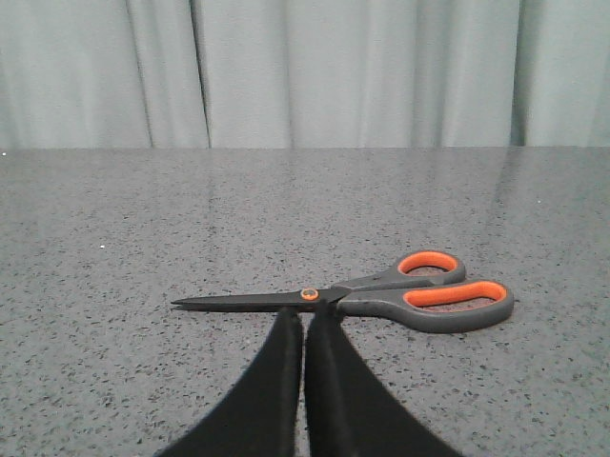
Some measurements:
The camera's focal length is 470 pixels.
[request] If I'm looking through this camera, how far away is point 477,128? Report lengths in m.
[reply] 0.616 m.
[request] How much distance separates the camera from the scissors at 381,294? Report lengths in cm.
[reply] 28.0 cm.
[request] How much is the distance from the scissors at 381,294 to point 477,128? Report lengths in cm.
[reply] 41.2 cm.
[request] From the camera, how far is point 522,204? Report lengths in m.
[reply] 0.440 m.
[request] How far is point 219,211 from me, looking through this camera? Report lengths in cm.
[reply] 41.7 cm.
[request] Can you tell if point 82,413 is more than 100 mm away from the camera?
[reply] Yes.
